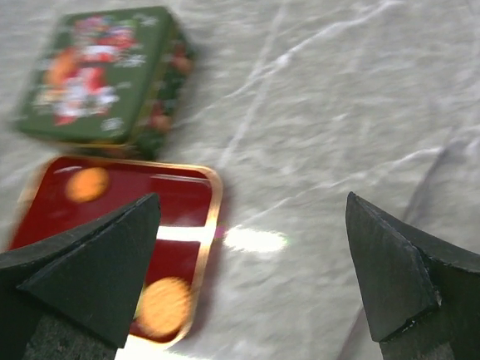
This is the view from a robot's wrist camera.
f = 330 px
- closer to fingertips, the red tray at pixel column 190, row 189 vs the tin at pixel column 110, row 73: The red tray.
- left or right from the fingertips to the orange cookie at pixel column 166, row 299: Left.
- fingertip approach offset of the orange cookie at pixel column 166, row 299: 1 cm.
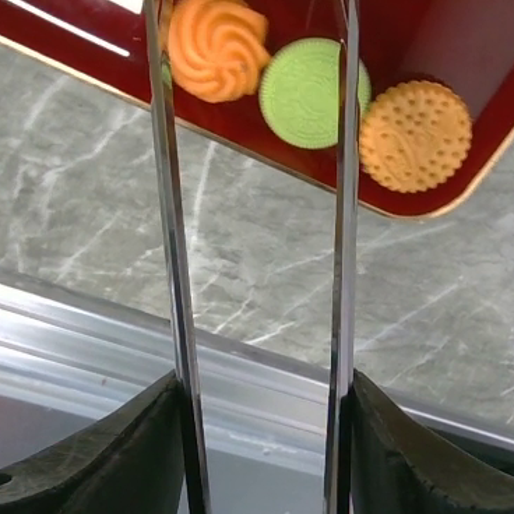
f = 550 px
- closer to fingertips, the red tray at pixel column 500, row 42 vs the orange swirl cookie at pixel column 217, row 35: The orange swirl cookie.
